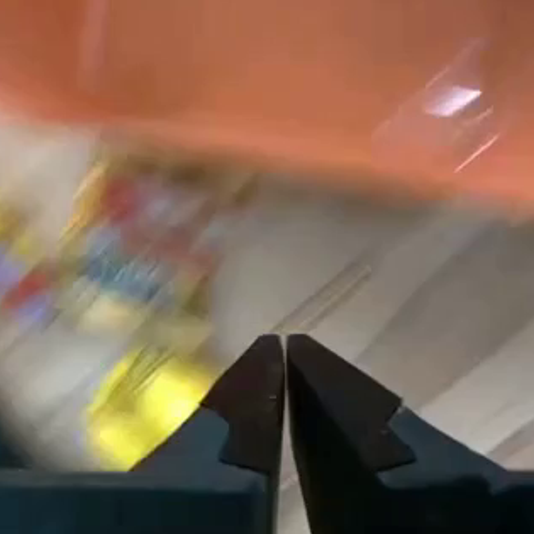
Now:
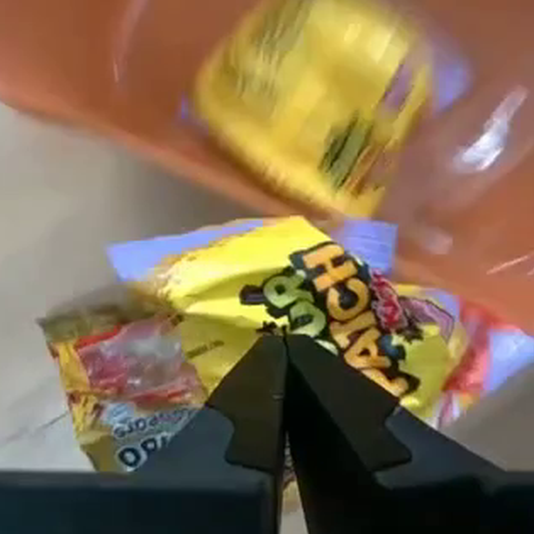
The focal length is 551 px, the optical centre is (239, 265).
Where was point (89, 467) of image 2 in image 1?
[119, 334]
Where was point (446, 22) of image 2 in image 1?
out of view
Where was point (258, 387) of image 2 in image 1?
on the gripper
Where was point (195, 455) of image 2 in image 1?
on the gripper
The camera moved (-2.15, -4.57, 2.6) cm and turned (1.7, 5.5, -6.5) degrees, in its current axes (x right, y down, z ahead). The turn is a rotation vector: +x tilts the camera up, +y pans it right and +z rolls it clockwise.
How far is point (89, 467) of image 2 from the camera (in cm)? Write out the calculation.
In image 1: (119, 334)
Lens distortion: small
Without the rotation = (119, 334) rotated by (-1.7, -5.5, 6.5) degrees = (53, 335)
Shift in y = 335 - 467 = -132 px
Pixels from centre = 335 - 265 = 70 px
Depth = (focal length * move down - pixels from centre * move ahead) / shift = (551 * (-4.57) - 70 * 2.6) / (-132) = (-2518.07 - 182) / (-132) = -2700.07 / (-132) = 20.5 cm
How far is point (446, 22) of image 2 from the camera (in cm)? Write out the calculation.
In image 1: out of view, so can't triangulate
Depth ~ 19.4 cm
